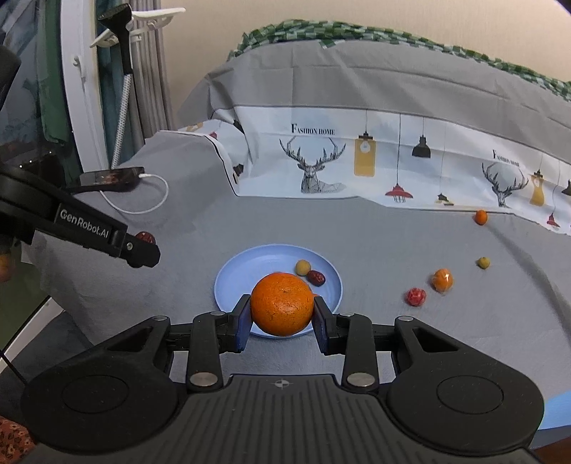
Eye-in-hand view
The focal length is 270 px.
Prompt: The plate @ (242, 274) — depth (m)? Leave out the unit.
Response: 0.445

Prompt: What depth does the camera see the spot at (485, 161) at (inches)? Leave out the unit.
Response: 23.2

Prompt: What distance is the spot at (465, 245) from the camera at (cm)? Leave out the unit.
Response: 50.1

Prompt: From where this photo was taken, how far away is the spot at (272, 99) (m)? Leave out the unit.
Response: 0.712

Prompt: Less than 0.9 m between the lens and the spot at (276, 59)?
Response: Yes.

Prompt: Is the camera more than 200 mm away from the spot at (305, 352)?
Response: Yes.

